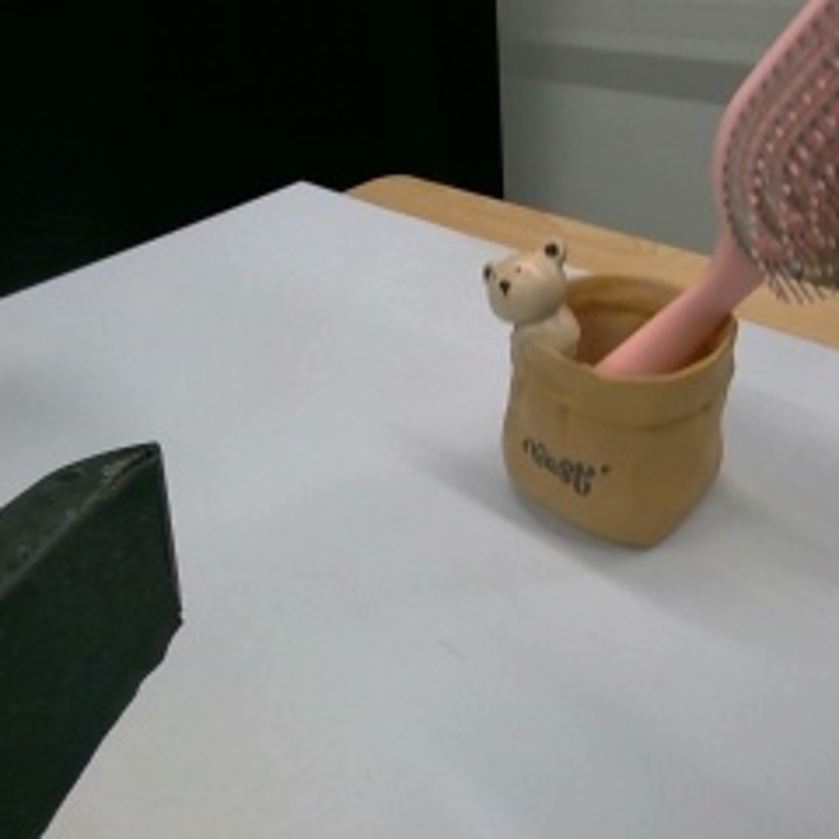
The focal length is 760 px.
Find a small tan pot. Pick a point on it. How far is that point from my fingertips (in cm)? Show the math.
Where the fingertips would meet: pixel (534, 463), depth ~ 11.2 cm
Small tan pot: pixel (613, 442), depth ~ 25.3 cm
Ahead = object depth - fingertip depth = 25.3 - 11.2 = 14.1 cm
Right of the fingertips ~ 3.8 cm
Down from the fingertips ~ 0.1 cm
Straight-line distance = sqrt(ahead**2 + right**2 + down**2) = sqrt(14.1**2 + 3.8**2 + 0.1**2) = 14.6 cm
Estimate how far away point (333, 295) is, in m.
0.476
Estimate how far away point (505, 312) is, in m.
0.258
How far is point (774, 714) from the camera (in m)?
0.225
